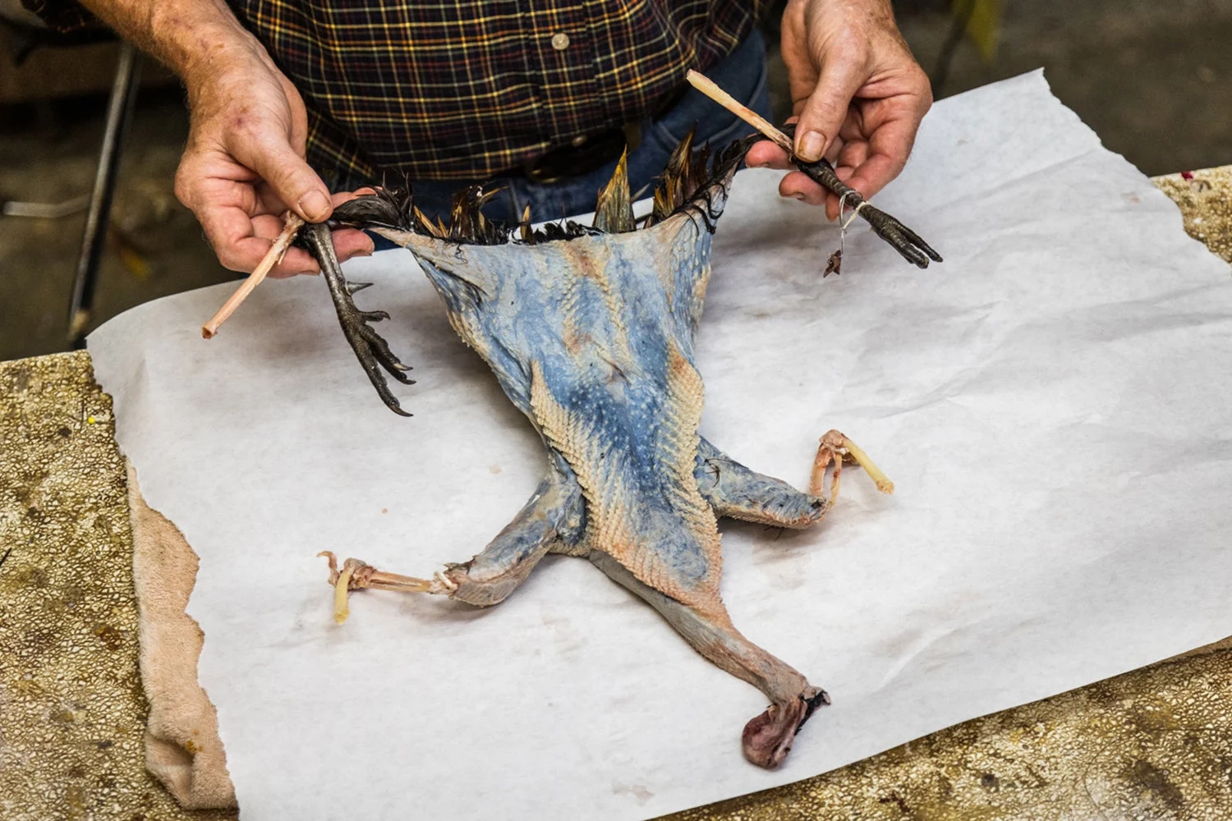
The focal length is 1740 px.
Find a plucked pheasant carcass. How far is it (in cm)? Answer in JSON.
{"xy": [601, 405], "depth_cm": 111.6}
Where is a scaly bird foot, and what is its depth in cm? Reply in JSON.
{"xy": [357, 318], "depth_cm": 110.0}
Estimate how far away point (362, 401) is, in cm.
119.6
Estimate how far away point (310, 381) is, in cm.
120.6
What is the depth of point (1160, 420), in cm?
114.4
